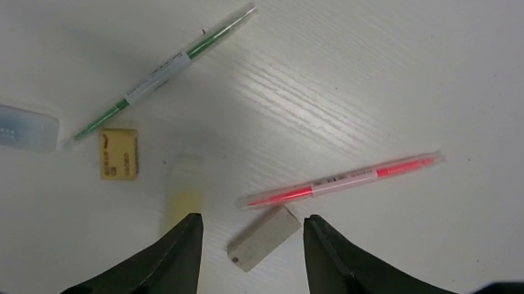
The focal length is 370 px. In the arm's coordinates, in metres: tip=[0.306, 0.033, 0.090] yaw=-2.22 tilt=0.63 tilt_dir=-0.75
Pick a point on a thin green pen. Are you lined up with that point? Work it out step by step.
Thin green pen: pixel (176, 64)
Where the gripper would land, going straight down: (241, 162)
Offset right in the image ≈ -0.041 m
Offset up in the image ≈ 0.066 m
Image right, in the arm's axes = (cos(yaw), sin(yaw)) = (cos(-2.22), sin(-2.22)) = (-0.605, -0.797)
Image up, in the arm's axes = (-sin(yaw), cos(yaw)) = (0.797, -0.605)
Move = offset right · image right + offset up · image up = -0.041 · (-0.605, -0.797) + 0.066 · (0.797, -0.605) = (0.077, -0.007) m
Goal = tip + move = (0.306, 0.033) + (0.077, -0.007) = (0.383, 0.026) m
Distance to move = √(0.077² + (-0.007)²) = 0.077 m
Lined up (within 0.02 m)? 0.077 ≥ 0.02, so no
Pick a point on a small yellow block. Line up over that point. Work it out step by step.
Small yellow block: pixel (118, 144)
Where the gripper would land, going straight down: (241, 162)
Offset right in the image ≈ -0.079 m
Offset up in the image ≈ 0.017 m
Image right, in the arm's axes = (cos(yaw), sin(yaw)) = (cos(-2.22), sin(-2.22)) = (-0.605, -0.797)
Image up, in the arm's axes = (-sin(yaw), cos(yaw)) = (0.797, -0.605)
Move = offset right · image right + offset up · image up = -0.079 · (-0.605, -0.797) + 0.017 · (0.797, -0.605) = (0.061, 0.053) m
Goal = tip + move = (0.306, 0.033) + (0.061, 0.053) = (0.367, 0.086) m
Distance to move = √(0.061² + 0.053²) = 0.081 m
Lined up already (within 0.02 m)? 0.081 ≥ 0.02, so no
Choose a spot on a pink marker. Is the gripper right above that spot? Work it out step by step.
Pink marker: pixel (361, 176)
Where the gripper would land, going straight down: (241, 162)
Offset right in the image ≈ 0.085 m
Offset up in the image ≈ -0.012 m
Image right, in the arm's axes = (cos(yaw), sin(yaw)) = (cos(-2.22), sin(-2.22)) = (-0.605, -0.797)
Image up, in the arm's axes = (-sin(yaw), cos(yaw)) = (0.797, -0.605)
Move = offset right · image right + offset up · image up = 0.085 · (-0.605, -0.797) + (-0.012) · (0.797, -0.605) = (-0.061, -0.060) m
Goal = tip + move = (0.306, 0.033) + (-0.061, -0.060) = (0.245, -0.027) m
Distance to move = √((-0.061)² + (-0.060)²) = 0.086 m
Lined up (within 0.02 m)? 0.086 ≥ 0.02, so no
